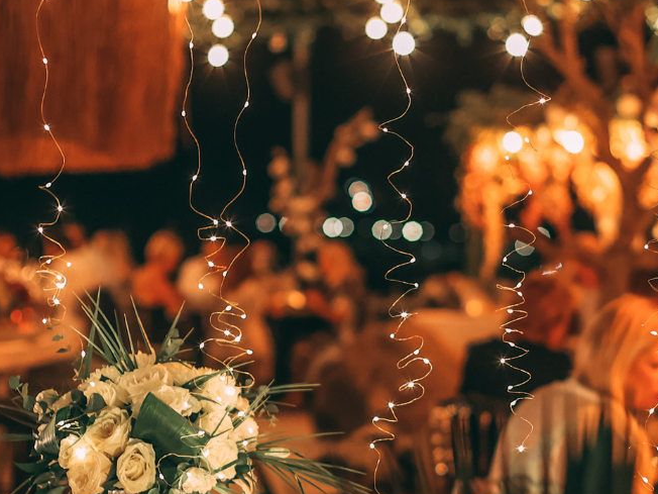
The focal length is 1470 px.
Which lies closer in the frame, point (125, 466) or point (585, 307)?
point (125, 466)

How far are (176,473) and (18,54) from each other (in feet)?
8.36

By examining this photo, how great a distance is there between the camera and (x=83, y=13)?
4642mm

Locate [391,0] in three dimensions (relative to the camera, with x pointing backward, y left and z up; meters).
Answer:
(-6.27, -0.27, 1.04)

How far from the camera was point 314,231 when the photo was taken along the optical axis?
46.8 ft

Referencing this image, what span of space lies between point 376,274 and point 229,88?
22.0 ft

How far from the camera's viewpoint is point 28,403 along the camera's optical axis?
8.19 ft

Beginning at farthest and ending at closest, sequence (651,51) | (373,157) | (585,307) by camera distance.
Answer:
1. (373,157)
2. (585,307)
3. (651,51)

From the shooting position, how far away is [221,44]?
31.1 feet

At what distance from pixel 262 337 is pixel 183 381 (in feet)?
24.3

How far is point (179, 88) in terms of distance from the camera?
5.19 metres

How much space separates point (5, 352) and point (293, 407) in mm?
3119

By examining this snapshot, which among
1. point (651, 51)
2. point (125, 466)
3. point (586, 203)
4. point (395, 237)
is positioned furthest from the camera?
point (395, 237)

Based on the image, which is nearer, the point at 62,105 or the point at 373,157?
the point at 62,105

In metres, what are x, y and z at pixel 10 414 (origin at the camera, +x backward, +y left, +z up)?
(-2.35, 0.50, -0.27)

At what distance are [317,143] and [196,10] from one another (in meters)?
16.0

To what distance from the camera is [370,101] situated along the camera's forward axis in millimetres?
24496

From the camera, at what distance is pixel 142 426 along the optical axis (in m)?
2.30

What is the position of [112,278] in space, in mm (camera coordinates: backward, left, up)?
(-9709, 1405, -209)

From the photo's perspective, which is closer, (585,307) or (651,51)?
(651,51)

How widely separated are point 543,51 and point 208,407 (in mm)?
8227

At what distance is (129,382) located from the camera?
236cm

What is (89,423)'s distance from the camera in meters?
2.37
